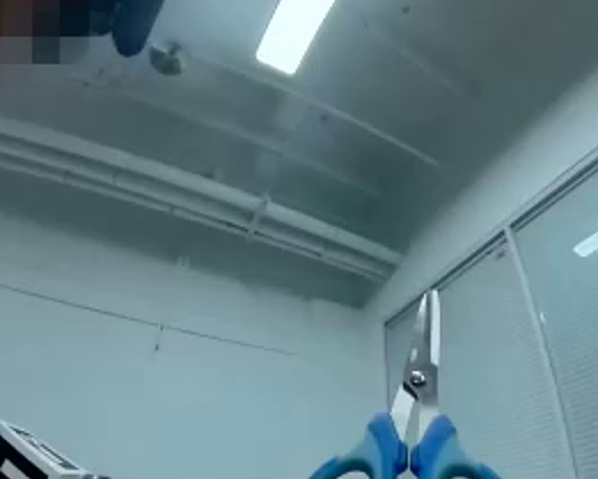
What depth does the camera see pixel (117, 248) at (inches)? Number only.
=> 86
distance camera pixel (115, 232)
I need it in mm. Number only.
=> 2248
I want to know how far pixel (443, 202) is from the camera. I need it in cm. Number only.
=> 200
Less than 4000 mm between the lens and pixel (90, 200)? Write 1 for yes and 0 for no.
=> 1
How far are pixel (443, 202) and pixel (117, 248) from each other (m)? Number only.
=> 2.00
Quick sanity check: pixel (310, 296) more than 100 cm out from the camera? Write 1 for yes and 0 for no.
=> 1
